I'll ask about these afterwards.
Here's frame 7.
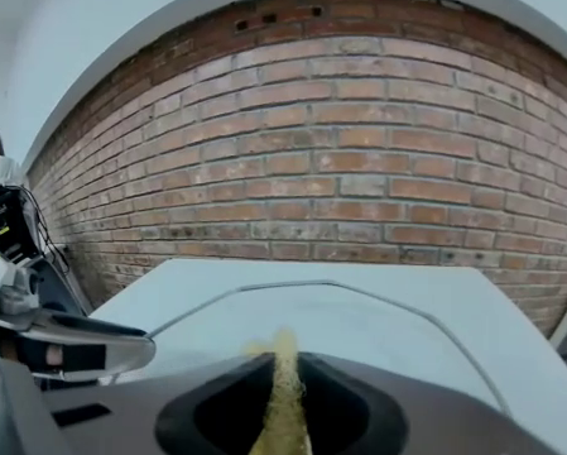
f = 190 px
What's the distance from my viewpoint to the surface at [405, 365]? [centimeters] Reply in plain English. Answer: Looks like 16.0 cm.
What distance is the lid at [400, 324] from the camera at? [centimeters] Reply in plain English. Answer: Roughly 22.1 cm from the viewpoint.
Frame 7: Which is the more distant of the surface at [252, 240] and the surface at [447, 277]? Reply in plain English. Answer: The surface at [252, 240] is farther.
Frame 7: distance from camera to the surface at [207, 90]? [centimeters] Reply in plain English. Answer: I'd say 46.3 cm.
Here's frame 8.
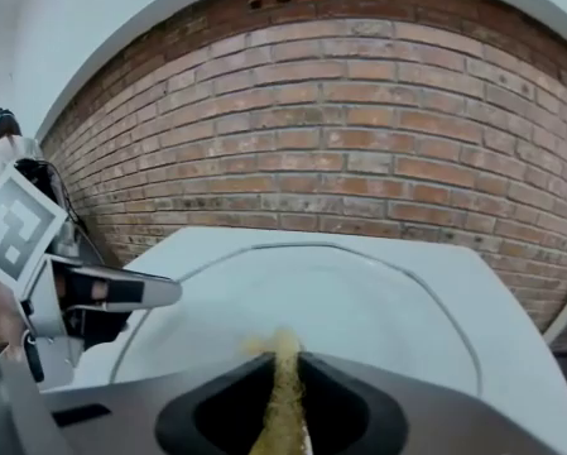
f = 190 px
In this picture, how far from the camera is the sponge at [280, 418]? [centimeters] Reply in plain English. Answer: 7.5 cm.
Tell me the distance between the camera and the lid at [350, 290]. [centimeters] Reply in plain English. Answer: It's about 27.3 cm away.
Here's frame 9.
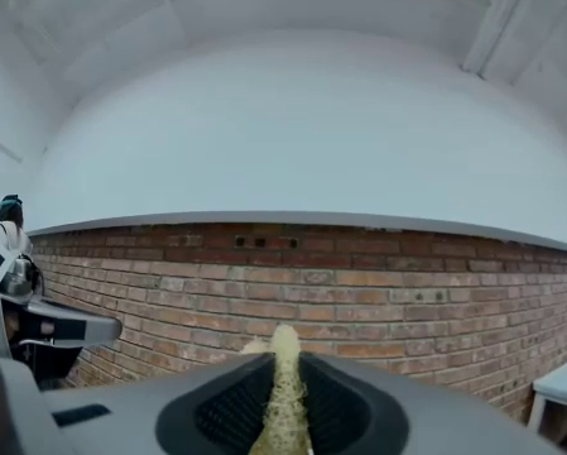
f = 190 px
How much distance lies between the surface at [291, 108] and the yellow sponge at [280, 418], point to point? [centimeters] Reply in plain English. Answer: 88.1 cm or so.
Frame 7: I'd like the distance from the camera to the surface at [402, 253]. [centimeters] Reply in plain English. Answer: Roughly 46.3 cm from the viewpoint.
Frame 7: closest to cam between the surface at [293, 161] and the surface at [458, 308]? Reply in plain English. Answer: The surface at [458, 308] is closer to the camera.
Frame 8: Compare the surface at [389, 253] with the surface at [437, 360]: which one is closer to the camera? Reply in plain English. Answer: The surface at [437, 360] is in front.
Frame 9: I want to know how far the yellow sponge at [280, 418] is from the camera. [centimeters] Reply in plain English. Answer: Maybe 7.7 cm.
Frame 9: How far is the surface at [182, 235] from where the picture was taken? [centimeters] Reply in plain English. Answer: About 71.6 cm from the camera.
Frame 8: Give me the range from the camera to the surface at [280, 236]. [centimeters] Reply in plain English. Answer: Somewhere near 45.3 cm.
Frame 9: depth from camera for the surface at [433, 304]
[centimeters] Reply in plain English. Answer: Its depth is about 52.3 cm.
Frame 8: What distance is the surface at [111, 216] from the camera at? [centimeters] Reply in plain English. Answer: Estimated at 84.8 cm.
